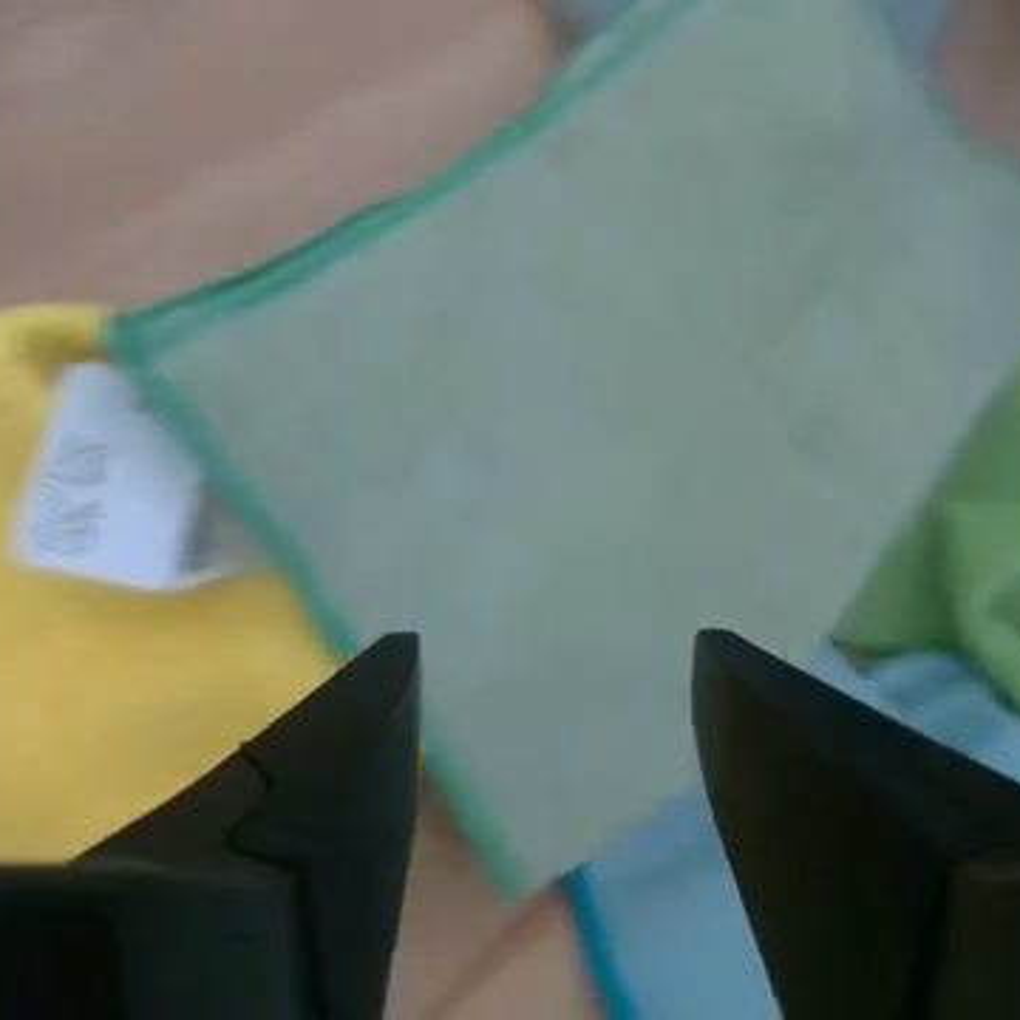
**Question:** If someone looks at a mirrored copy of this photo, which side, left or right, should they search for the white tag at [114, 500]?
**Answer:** Right.

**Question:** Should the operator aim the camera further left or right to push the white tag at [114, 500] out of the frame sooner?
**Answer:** Right.

